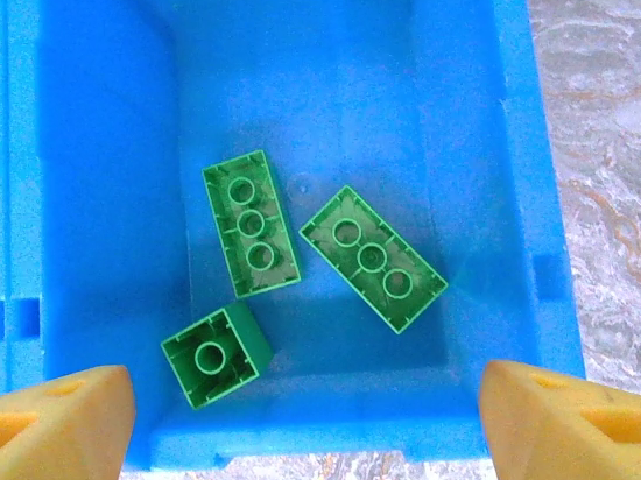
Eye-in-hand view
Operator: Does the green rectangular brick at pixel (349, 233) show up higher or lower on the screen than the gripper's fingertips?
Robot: Higher
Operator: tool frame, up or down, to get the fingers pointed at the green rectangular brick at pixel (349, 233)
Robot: Down
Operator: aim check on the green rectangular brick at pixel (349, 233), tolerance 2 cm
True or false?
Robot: False
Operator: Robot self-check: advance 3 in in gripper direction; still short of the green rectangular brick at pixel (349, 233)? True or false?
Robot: True
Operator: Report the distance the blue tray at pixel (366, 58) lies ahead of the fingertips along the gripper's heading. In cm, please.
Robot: About 17.7 cm
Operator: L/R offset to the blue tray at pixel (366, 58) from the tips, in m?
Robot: Right 0.033 m
